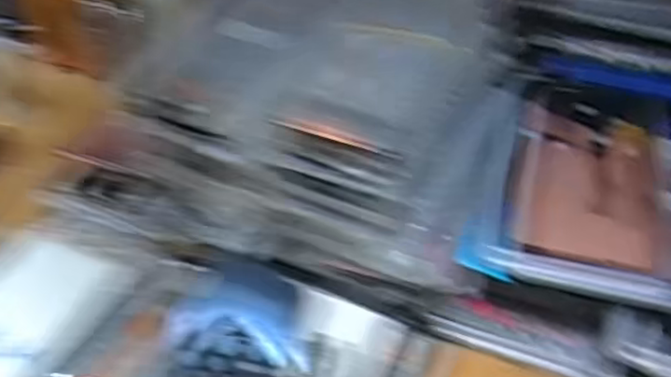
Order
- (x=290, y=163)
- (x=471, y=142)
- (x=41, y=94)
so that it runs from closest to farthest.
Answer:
(x=290, y=163), (x=471, y=142), (x=41, y=94)

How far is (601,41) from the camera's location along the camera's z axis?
45.8 centimetres

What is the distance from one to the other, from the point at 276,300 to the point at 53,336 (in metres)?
0.137

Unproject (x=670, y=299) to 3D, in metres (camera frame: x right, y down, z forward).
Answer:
(0.173, 0.057, 0.361)

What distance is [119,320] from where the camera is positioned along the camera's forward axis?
1.372ft

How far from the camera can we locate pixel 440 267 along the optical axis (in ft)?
1.269

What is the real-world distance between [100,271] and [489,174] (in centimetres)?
25.7

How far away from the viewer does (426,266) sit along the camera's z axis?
38.5 cm

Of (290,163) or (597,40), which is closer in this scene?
(290,163)

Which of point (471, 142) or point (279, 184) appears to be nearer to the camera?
point (279, 184)

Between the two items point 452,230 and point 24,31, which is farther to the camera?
point 24,31

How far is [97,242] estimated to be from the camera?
45.7 cm

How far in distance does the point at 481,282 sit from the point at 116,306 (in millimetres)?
225

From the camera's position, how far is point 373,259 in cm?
39.2

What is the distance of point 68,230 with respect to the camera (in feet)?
1.519

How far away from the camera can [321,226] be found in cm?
39.8

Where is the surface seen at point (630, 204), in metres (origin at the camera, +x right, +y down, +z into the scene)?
(0.170, 0.009, 0.400)

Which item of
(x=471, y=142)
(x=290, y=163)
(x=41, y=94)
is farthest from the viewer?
(x=41, y=94)

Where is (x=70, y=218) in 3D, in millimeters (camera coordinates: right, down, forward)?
(-188, 22, 474)

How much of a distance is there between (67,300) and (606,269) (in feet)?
1.045

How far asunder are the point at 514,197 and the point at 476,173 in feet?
0.088

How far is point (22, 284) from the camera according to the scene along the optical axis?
16.75 inches

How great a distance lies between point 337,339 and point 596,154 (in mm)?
200
